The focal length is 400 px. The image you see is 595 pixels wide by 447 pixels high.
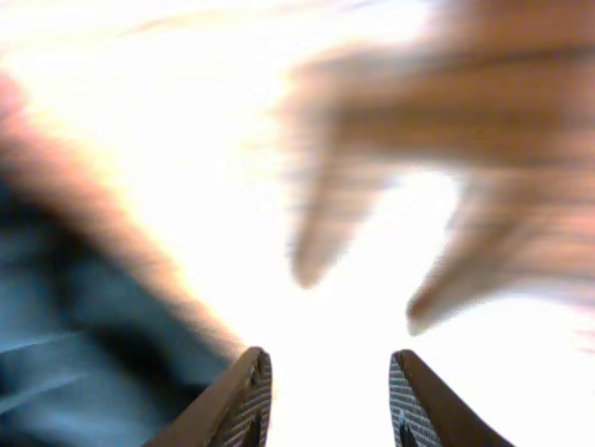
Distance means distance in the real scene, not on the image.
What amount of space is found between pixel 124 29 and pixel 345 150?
0.05 metres

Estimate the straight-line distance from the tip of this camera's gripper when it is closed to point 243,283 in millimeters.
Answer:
34

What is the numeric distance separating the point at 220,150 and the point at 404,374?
60 millimetres

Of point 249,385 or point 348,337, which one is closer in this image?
point 249,385

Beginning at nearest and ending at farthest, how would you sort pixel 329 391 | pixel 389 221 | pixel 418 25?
pixel 418 25 < pixel 389 221 < pixel 329 391

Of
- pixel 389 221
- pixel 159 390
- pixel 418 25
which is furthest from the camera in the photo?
pixel 159 390

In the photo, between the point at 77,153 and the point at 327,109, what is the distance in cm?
6.9

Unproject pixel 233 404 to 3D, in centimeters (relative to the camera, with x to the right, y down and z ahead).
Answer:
(-1.0, 3.0, 6.7)

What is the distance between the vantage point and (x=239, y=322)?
0.12m

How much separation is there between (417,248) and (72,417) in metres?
0.16

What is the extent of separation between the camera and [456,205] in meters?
0.07

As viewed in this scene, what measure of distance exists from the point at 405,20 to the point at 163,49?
0.153 ft

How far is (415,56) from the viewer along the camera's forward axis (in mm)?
63

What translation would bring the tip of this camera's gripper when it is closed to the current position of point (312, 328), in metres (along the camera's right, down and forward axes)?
(-0.003, -0.005, 0.019)

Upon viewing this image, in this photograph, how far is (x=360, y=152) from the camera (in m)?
0.08

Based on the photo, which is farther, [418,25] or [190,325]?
[190,325]

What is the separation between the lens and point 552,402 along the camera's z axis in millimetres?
97

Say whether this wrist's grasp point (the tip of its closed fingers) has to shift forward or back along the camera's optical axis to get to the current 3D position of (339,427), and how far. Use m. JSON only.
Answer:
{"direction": "forward", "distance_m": 0.048}

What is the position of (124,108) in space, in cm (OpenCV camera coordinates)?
(-3.8, -2.5, 9.1)

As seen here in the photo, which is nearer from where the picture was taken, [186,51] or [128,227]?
[186,51]

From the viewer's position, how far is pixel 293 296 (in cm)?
10.8

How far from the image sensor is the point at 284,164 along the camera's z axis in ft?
0.28

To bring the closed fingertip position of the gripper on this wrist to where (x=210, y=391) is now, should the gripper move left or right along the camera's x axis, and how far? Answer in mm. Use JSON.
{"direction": "left", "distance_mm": 22}

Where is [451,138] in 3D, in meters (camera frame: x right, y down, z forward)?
(0.027, -0.015, 0.068)

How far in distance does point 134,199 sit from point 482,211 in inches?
3.35

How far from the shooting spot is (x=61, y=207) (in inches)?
4.83

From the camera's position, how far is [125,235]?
120 millimetres
